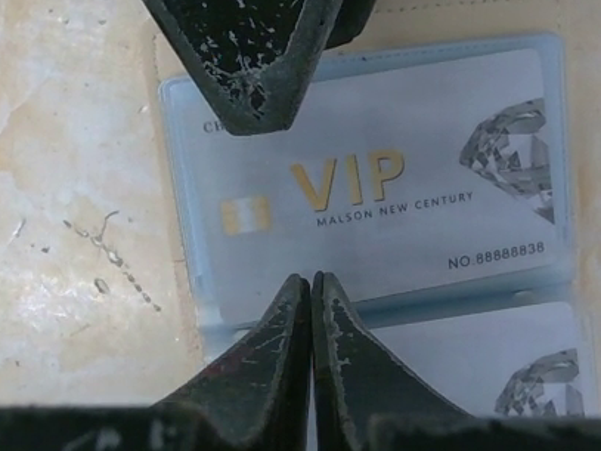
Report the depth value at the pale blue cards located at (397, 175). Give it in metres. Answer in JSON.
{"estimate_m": 0.151}
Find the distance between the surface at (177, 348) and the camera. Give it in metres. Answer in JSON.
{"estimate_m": 0.167}
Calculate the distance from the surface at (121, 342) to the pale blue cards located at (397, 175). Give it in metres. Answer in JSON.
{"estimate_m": 0.082}
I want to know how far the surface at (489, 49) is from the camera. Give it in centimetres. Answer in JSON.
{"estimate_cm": 14.7}
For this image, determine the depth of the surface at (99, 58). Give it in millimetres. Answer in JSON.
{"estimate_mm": 155}
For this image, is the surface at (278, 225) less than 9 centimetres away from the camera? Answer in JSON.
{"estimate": false}
